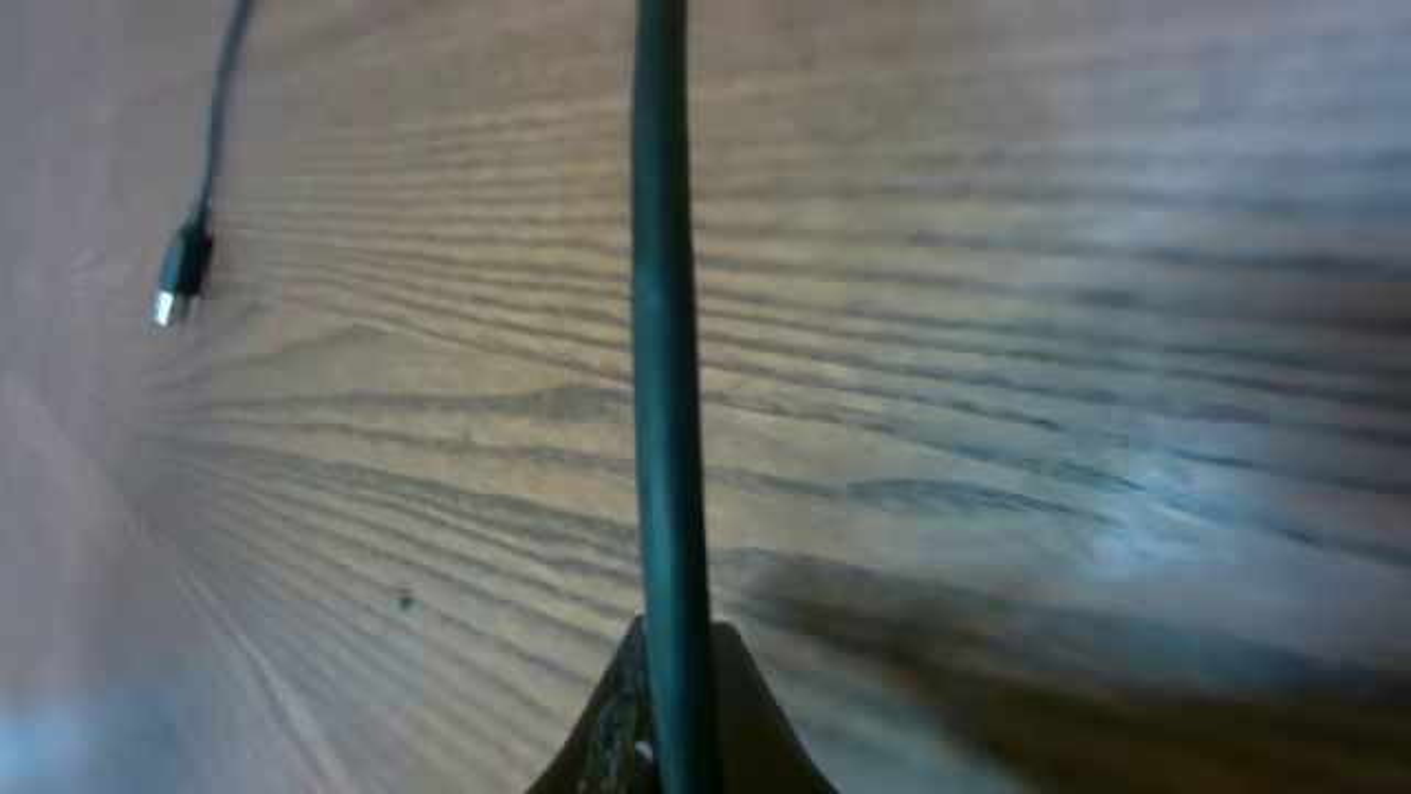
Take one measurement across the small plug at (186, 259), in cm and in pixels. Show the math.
Physical size ≈ 5.2 cm
Endpoints: (165, 326), (203, 211)
Size in the image = √((203 - 165)² + (326 - 211)²) = 121 px
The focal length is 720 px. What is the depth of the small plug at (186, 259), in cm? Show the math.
Depth = focal length · physical size / size in the image = 720 · 5.2 / 121 = 30.9 cm
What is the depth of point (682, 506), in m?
0.065
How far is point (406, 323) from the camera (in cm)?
18.6
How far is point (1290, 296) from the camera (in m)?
0.073
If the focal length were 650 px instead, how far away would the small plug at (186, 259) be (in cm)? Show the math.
Depth = focal length · physical size / size in the image = 650 · 5.2 / 121 = 27.9 cm
